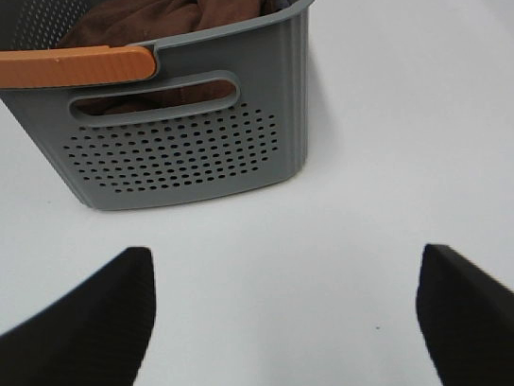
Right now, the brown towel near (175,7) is 43.4 cm from the gripper tips.
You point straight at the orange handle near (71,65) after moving 13.5 cm left and 1.9 cm up.
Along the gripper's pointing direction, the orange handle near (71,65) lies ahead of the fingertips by 20.4 cm.
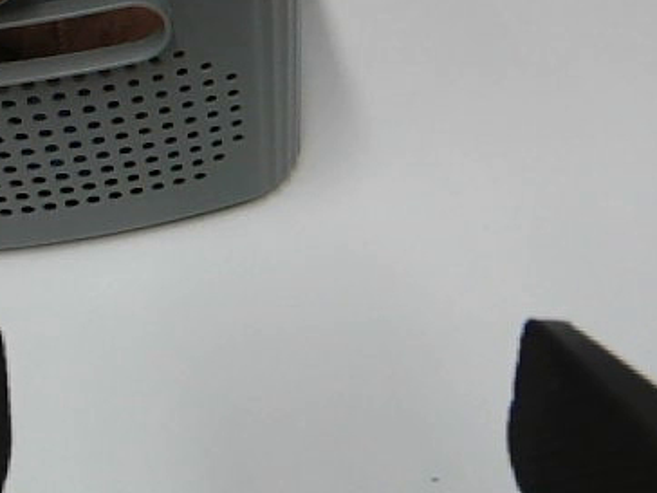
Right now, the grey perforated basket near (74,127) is 27.7 cm from the gripper tips.
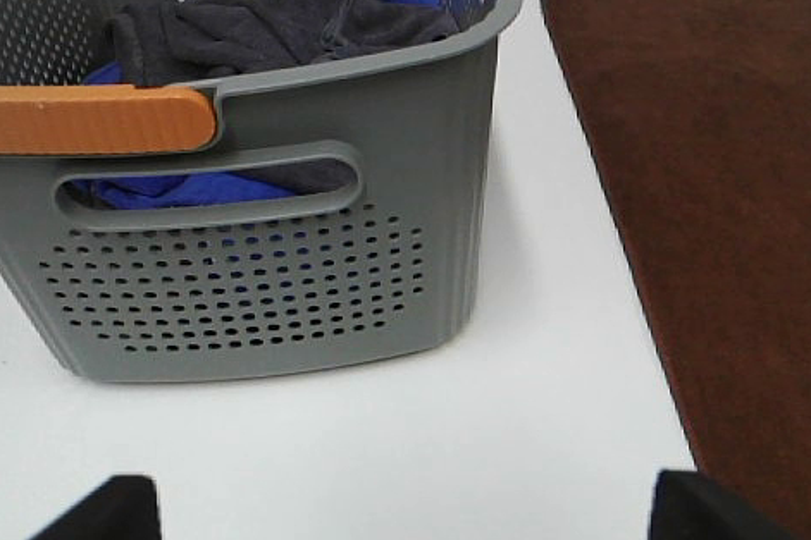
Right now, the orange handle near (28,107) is 24.7 cm from the gripper tips.
